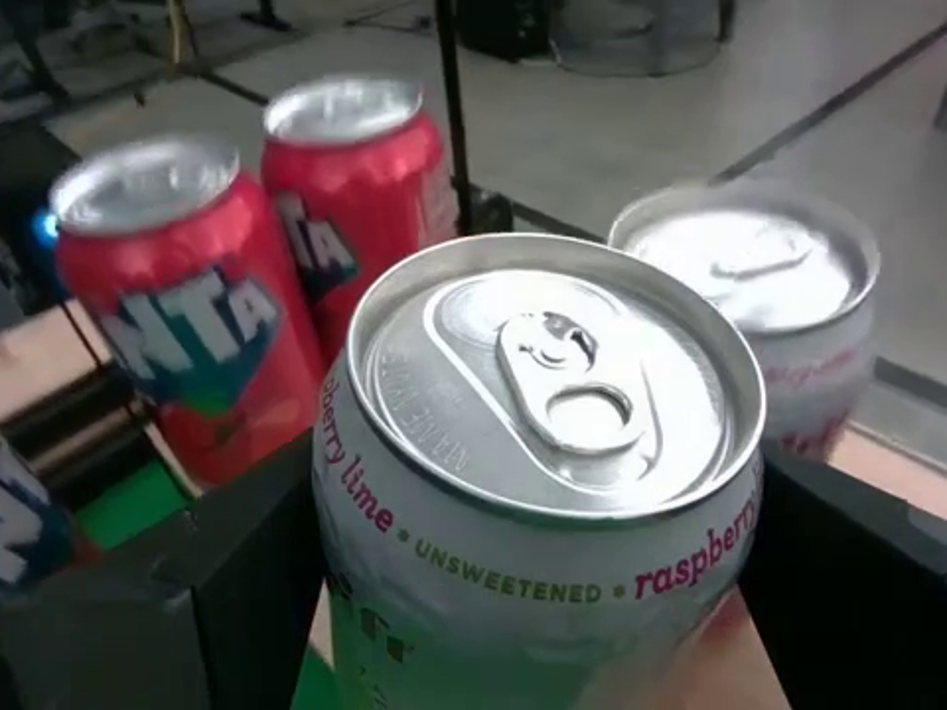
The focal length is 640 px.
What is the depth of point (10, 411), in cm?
36.5
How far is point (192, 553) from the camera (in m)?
0.06
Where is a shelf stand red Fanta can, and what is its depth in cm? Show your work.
Pixel: (174, 296)
Edge pixels: (113, 348), (283, 237)
Apparent size = √((283 - 113)² + (348 - 237)²) = 203 px
True size ≈ 6.0 cm
Depth = focal length × true size / apparent size = 640 × 6.0 / 203 = 18.9 cm
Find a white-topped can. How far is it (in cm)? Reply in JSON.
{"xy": [762, 296], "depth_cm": 12.6}
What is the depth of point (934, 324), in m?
1.53
